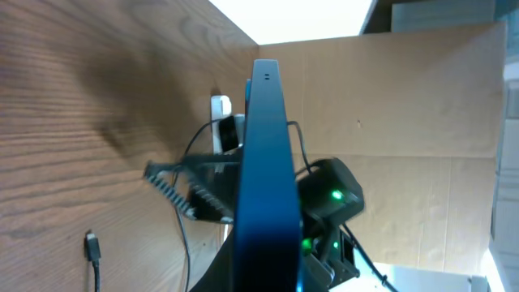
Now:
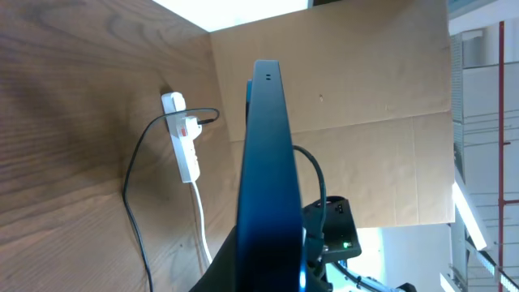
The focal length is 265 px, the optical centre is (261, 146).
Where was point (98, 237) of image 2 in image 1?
[140, 219]
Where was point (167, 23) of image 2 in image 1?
[226, 31]
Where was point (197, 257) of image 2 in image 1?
hidden
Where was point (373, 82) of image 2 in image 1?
[415, 116]
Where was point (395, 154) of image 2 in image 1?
[428, 193]
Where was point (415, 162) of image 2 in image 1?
[448, 205]
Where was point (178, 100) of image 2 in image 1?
[225, 103]
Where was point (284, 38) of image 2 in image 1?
[331, 60]
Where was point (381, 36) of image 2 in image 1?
[430, 72]
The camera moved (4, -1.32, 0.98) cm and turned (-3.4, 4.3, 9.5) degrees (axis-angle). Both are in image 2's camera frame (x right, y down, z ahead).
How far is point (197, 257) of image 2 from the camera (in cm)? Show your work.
Same point in image 1: hidden, so can't triangulate
Depth ~ 63.1 cm
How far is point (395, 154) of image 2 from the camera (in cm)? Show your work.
Same point in image 1: (428, 193)
Lens distortion: small
Corrected for the turn = (428, 193) rotated by (3.4, -4.3, -9.5) degrees = (405, 150)
Shift in x = 405 - 395 = 10 px
Pixels from centre = 405 - 261 = 144 px
Depth = (focal length * move right - pixels from centre * move ahead) / shift = (265 * 4 - 144 * 0.98) / 10 = (1060 - 141.12) / 10 = 918.88 / 10 = 91.9 cm
